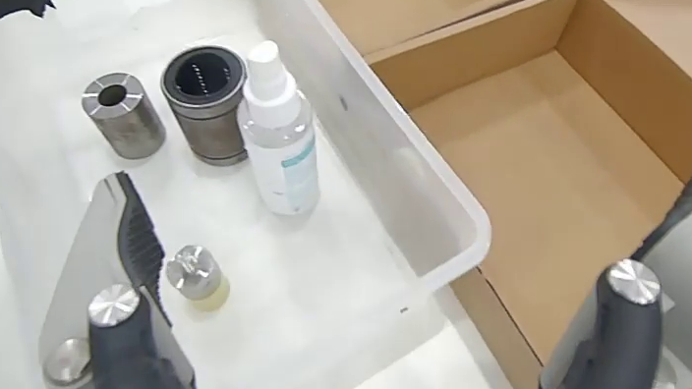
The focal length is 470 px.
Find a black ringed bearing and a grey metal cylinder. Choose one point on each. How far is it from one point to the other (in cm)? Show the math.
Black ringed bearing: at (205, 107), depth ≈ 27.9 cm
Grey metal cylinder: at (122, 118), depth ≈ 29.6 cm
Difference across the image ≈ 6.1 cm
Depth difference = 29.6 - 27.9 = 1.7 cm
Total distance = √(difference across the image² + depth difference²) = √(6.1² + 1.7²) = 6.3 cm
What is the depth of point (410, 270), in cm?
30.4
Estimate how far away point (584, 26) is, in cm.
38.5
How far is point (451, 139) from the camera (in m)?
0.360
